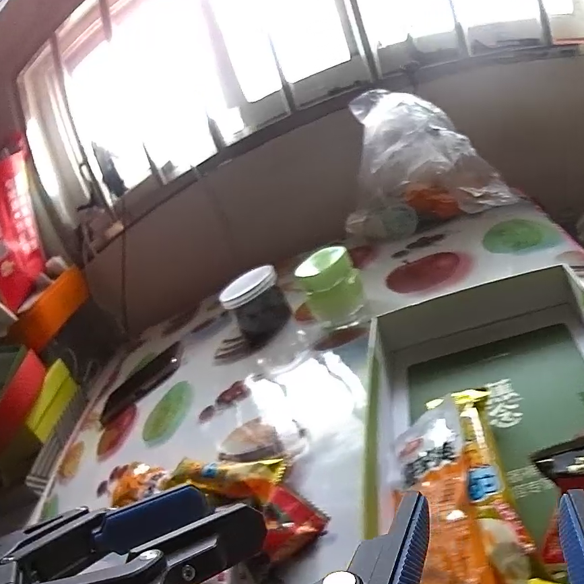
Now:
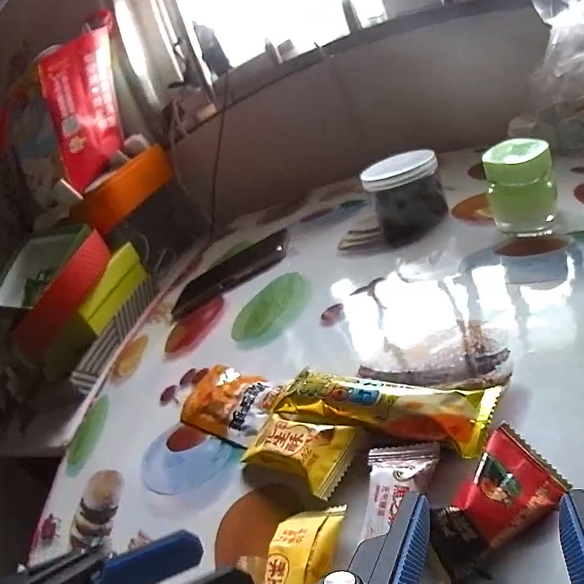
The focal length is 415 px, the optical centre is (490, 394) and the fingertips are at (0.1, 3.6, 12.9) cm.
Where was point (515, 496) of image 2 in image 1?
[287, 527]
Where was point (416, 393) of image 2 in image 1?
[237, 467]
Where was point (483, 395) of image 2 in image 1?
[281, 462]
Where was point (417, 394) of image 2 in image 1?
[237, 467]
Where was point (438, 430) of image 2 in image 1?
[248, 490]
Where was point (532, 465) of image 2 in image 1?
[300, 506]
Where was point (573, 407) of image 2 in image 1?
[340, 462]
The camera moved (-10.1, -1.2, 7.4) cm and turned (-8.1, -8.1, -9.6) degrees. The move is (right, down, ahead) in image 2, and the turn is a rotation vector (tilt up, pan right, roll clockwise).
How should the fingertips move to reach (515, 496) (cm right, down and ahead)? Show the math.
Match in image 1: (287, 527)
Lens distortion: too large to triangulate
Depth by eye ≈ 15.2 cm
Right of the camera = (x - centre x) * depth / focal length = (515 - 490) * 15.2 / 415 = 0.9 cm
Down from the camera = (y - centre y) * depth / focal length = (496 - 394) * 15.2 / 415 = 3.7 cm
Offset = (right, down, depth) - fingertips = (0.9, 3.7, 15.2) - (0.1, 3.6, 12.9) = (0.8, 0.1, 2.3) cm
Would closing now pinch that exact spot? no
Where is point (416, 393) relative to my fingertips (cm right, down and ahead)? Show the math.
Match in image 1: (237, 467)
Lens distortion: too large to triangulate
Depth by eye ≈ 18.4 cm
Right of the camera = (x - centre x) * depth / focal length = (416 - 490) * 18.4 / 415 = -3.3 cm
Down from the camera = (y - centre y) * depth / focal length = (393 - 394) * 18.4 / 415 = 0.0 cm
Offset = (right, down, depth) - fingertips = (-3.3, 0.0, 18.4) - (0.1, 3.6, 12.9) = (-3.4, -3.6, 5.5) cm
Would closing now pinch that exact spot? no
